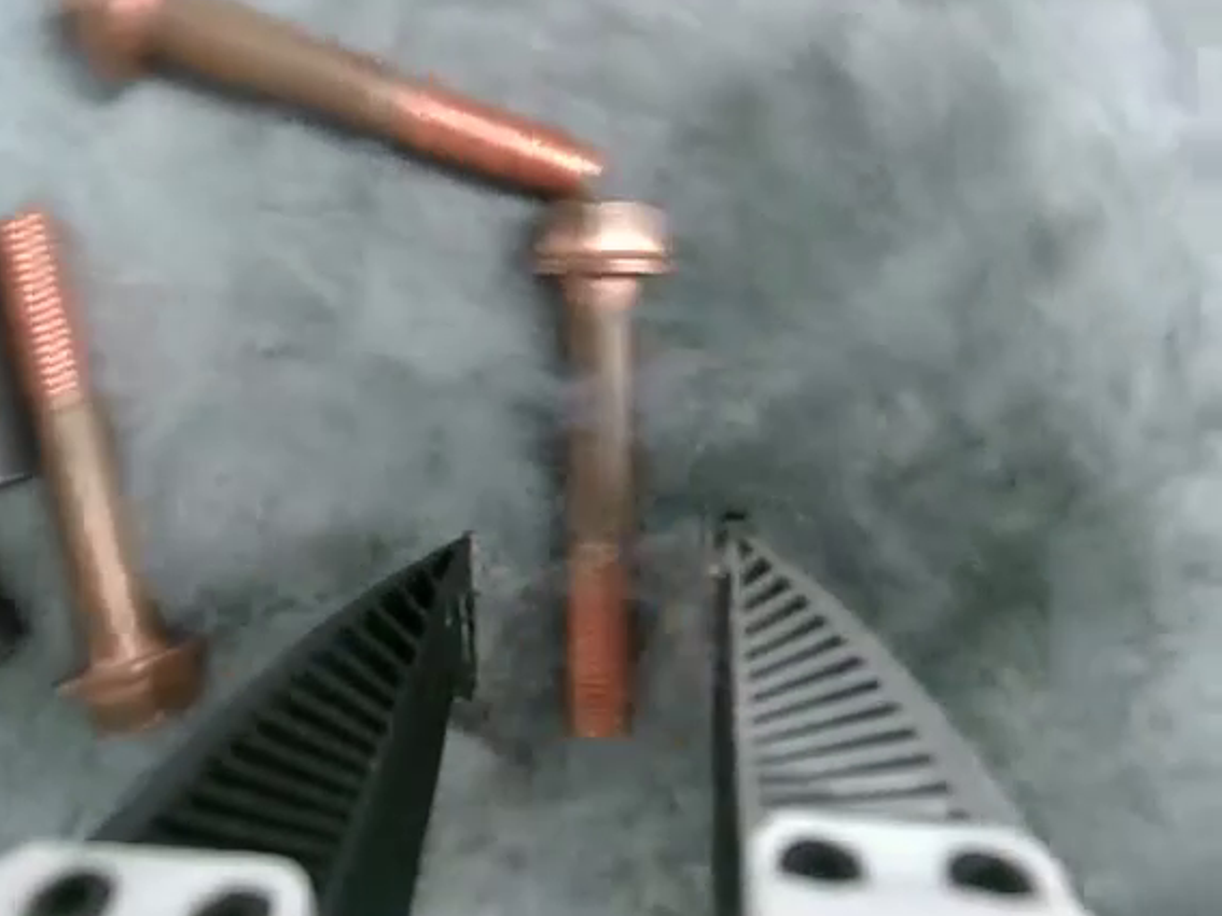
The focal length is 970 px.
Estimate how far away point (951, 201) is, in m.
0.13
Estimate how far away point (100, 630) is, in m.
0.13
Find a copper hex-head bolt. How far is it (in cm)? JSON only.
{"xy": [598, 244], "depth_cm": 12.6}
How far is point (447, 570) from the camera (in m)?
0.13
